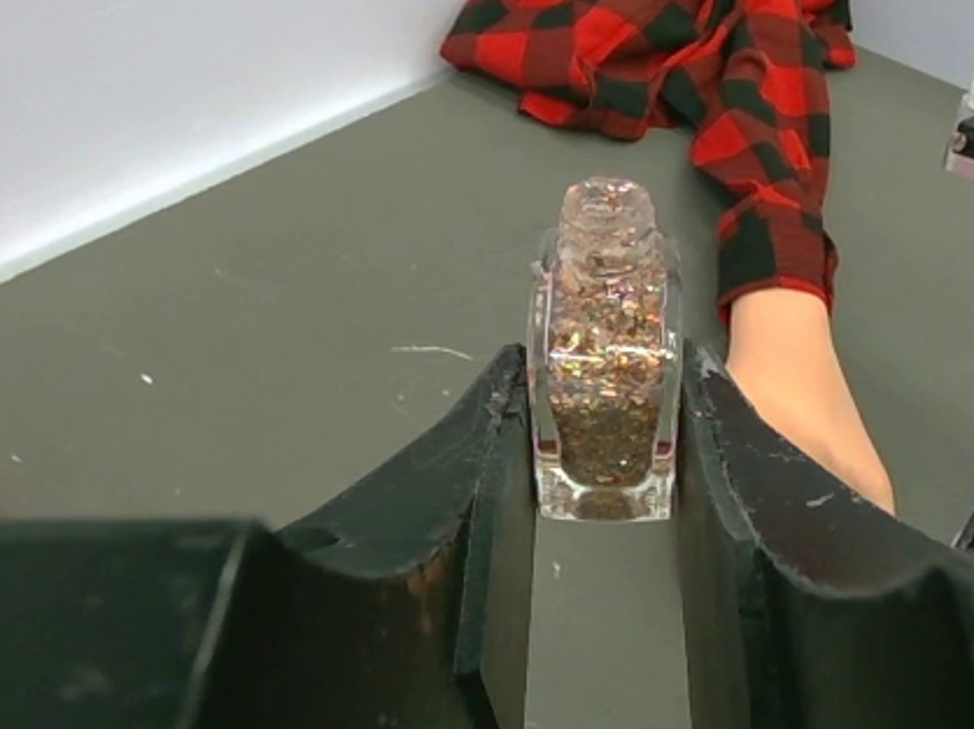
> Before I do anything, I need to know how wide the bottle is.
Maybe 0.019 meters.
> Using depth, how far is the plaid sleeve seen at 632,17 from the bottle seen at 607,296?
Around 0.503 meters.
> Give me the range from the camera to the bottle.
About 0.118 meters.
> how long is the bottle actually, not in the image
Estimated 0.047 meters.
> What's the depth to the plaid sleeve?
Roughly 0.595 meters.
